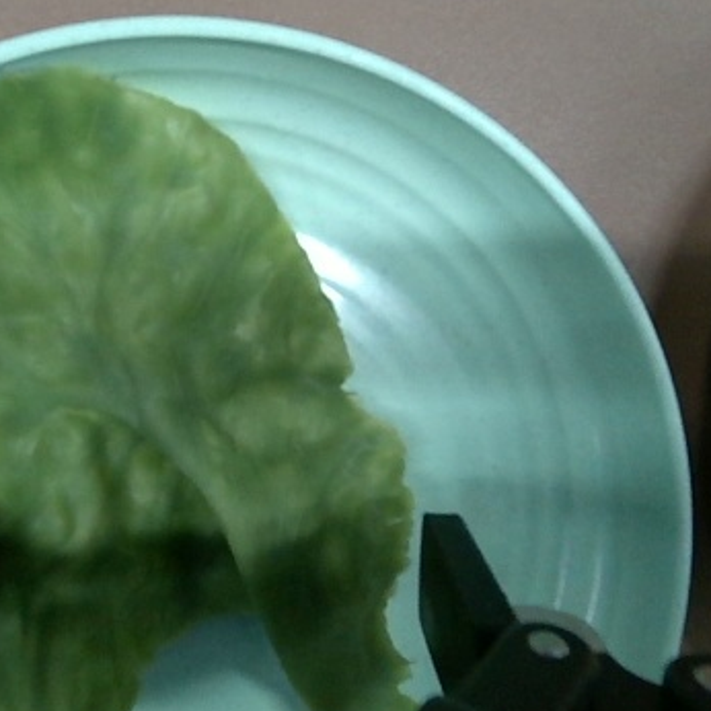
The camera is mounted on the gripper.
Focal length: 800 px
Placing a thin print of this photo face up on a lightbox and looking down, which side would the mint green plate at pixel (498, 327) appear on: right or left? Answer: right
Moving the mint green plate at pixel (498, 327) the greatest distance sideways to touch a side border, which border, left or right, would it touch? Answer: left
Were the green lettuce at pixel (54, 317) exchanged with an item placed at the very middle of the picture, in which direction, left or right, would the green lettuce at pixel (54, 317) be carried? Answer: right
